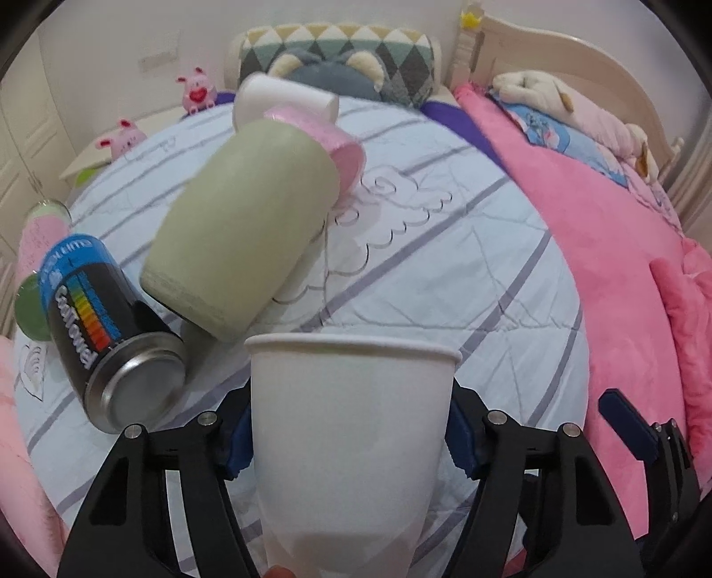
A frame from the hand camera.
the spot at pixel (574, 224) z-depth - 16.9in
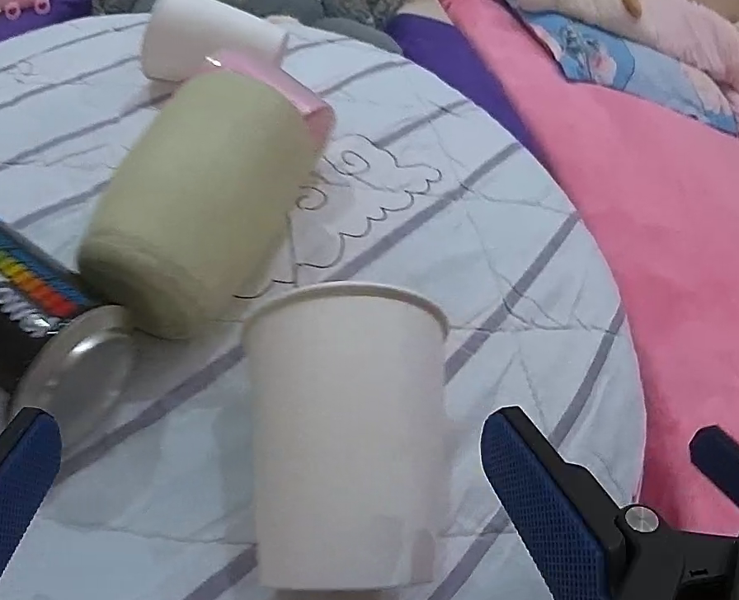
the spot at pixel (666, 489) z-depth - 16.5in
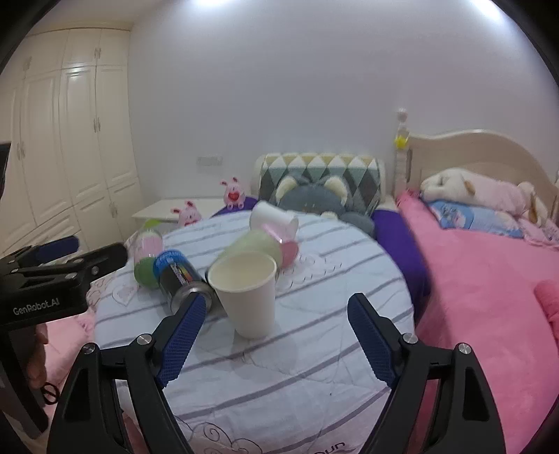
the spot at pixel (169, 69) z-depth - 44.6in
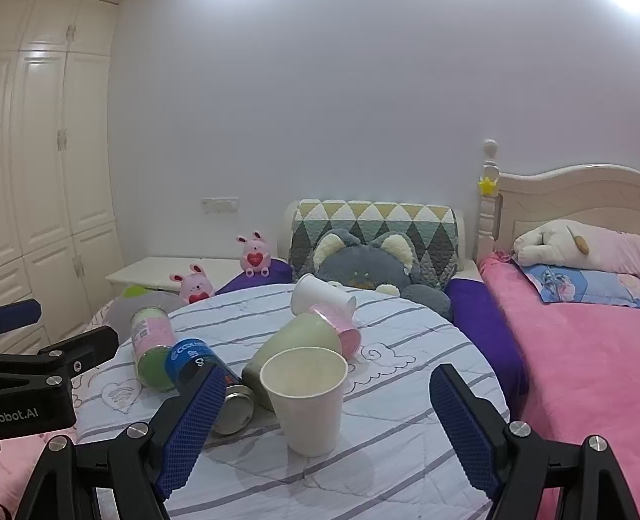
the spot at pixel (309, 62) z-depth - 46.0in
